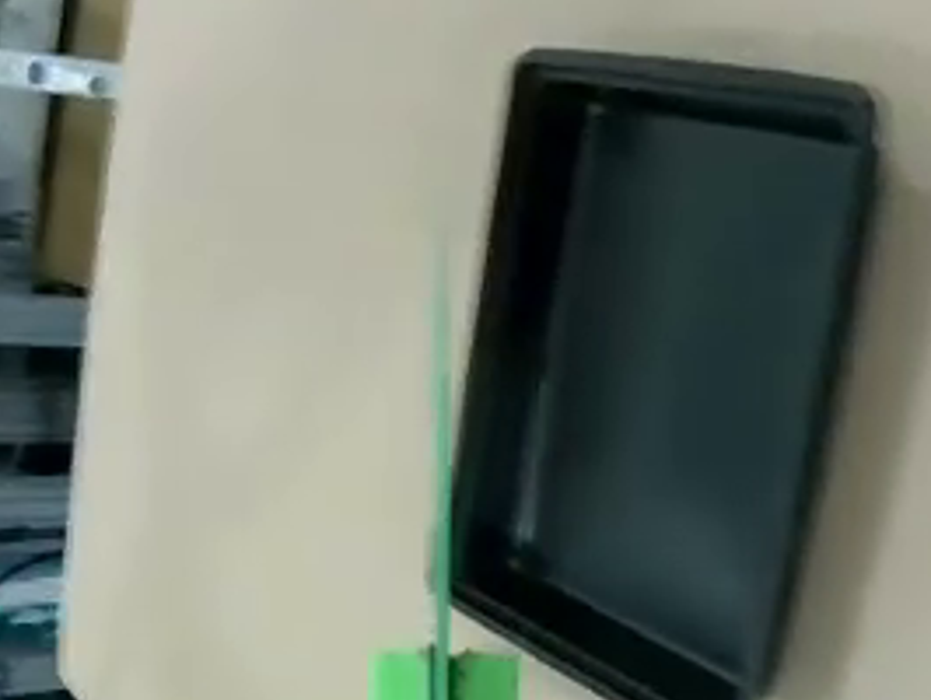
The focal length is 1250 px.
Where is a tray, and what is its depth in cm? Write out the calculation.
Pixel: (677, 239)
Endpoints: (604, 694), (703, 65)
Apparent span = √((703 - 604)² + (694 - 65)²) = 637 px
Physical span ≈ 19.0 cm
Depth = focal length · physical span / apparent span = 1250 · 19.0 / 637 = 37.3 cm
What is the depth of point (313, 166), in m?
0.53
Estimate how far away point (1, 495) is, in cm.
170.7
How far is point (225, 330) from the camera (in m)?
0.59
